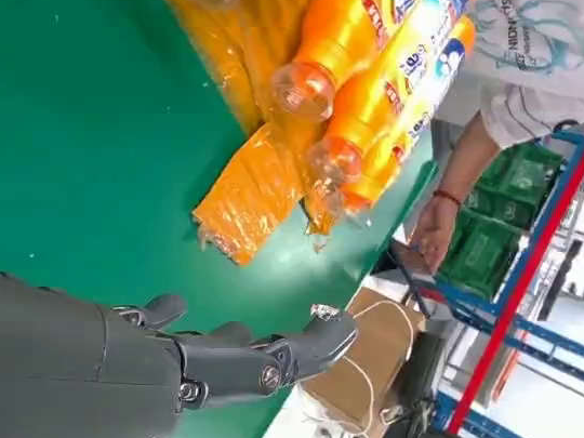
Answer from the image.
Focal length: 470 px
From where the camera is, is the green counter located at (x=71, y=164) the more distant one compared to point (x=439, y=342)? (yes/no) no
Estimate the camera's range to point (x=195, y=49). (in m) 0.358 meters or so.
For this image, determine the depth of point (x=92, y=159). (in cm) 31.9 centimeters or so.
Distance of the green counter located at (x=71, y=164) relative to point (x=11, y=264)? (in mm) My estimate is 78 millimeters.
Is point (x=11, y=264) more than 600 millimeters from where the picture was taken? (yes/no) no
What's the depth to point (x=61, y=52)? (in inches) I'd estimate 10.8 inches.
